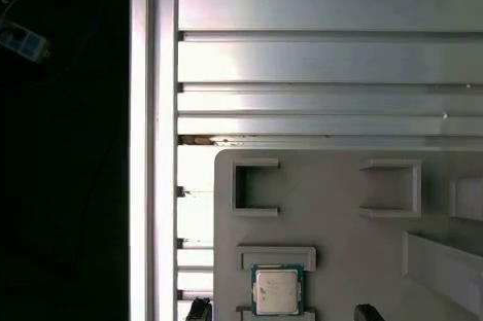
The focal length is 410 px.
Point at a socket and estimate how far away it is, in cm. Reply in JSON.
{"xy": [15, 38], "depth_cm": 114.9}
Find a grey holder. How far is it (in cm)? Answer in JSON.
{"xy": [480, 198], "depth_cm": 26.6}
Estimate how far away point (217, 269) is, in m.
0.306
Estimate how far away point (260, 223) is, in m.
0.306
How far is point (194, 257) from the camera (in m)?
0.314
